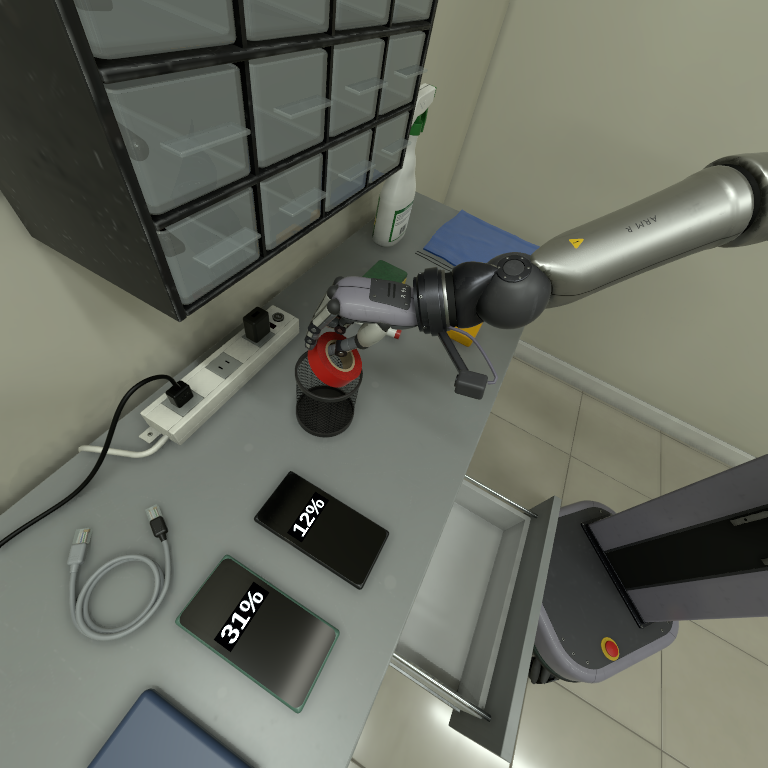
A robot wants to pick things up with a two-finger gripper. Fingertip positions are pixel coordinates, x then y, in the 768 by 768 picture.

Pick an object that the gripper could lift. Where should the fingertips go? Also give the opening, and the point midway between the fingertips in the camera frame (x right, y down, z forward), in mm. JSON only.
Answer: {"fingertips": [[299, 565], [343, 495]], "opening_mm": 90, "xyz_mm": [-71, 169, 410]}

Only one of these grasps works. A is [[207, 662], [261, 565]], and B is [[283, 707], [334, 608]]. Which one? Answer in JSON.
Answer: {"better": "A", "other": "off_balance"}

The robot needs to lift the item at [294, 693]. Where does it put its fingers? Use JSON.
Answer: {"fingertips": [[250, 692], [302, 595]]}

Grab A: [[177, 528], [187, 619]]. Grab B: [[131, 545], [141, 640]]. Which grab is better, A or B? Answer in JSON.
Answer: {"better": "B", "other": "misses"}

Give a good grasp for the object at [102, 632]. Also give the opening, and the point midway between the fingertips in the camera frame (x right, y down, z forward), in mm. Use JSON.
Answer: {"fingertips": [[118, 551], [138, 640]], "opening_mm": 87, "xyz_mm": [-250, 204, 342]}

